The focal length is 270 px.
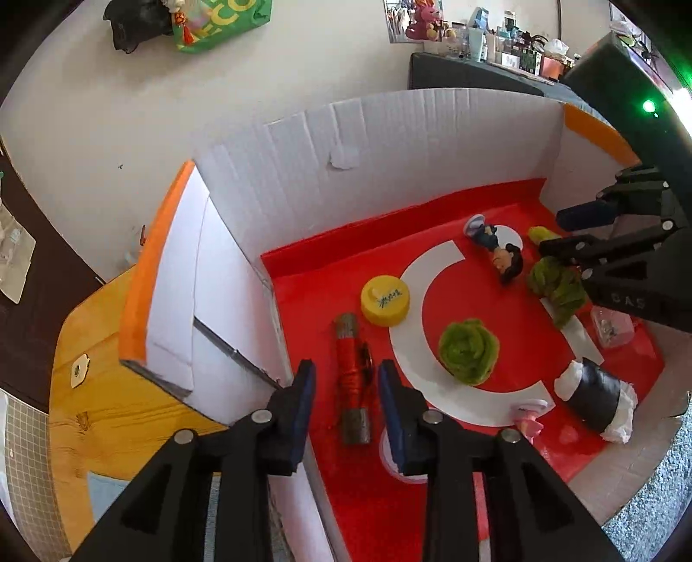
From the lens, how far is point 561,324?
13.8 centimetres

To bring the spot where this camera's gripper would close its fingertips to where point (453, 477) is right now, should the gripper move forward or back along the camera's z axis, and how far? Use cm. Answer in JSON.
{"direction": "back", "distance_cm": 7.4}

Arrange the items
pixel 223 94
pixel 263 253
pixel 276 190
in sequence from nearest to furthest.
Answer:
pixel 276 190, pixel 263 253, pixel 223 94

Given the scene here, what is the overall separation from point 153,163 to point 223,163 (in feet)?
3.564

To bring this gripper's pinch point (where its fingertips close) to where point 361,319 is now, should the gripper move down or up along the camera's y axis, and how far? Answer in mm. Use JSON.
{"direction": "up", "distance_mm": 22}

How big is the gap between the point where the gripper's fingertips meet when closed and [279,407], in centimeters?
4.5

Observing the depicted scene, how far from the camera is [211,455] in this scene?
2.66 inches

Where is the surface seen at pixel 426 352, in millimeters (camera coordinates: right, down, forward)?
(48, 31, 151)

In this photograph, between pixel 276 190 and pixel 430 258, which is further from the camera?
pixel 430 258

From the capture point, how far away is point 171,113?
0.654m

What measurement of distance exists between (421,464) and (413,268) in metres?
0.139

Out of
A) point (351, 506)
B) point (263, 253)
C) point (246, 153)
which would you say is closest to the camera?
point (351, 506)

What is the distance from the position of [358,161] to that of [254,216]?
0.257ft

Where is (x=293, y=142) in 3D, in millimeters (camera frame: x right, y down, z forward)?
(-32, -95, 137)

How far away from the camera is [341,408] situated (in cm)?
13.8

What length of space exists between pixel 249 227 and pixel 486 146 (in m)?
0.195

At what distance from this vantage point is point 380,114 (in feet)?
0.454

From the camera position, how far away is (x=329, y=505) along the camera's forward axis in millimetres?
112

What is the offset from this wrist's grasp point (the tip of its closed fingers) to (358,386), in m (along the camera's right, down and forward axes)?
(0.007, 0.011, 0.007)

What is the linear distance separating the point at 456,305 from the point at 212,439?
0.509ft

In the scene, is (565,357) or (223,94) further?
(223,94)

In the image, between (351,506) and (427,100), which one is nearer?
(351,506)

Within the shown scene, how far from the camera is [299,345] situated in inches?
6.62

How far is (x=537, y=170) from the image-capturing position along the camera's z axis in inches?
7.44

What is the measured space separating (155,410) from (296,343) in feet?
0.443

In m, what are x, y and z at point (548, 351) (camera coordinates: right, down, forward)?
(0.130, 0.033, 0.133)

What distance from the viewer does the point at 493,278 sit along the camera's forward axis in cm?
17.0
